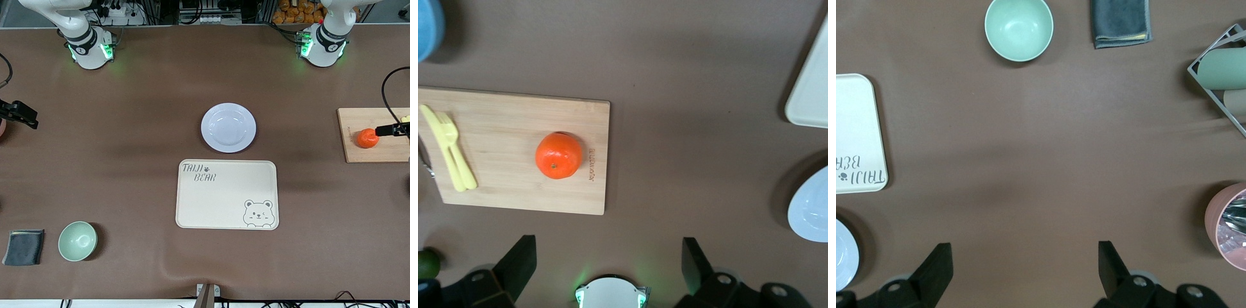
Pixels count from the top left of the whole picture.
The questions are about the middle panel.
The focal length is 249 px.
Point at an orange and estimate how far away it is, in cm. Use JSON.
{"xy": [559, 155], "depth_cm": 38.5}
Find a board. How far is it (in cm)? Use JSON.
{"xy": [501, 150], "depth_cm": 44.3}
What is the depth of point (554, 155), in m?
0.38
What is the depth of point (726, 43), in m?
0.37
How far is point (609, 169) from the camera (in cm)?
47.7
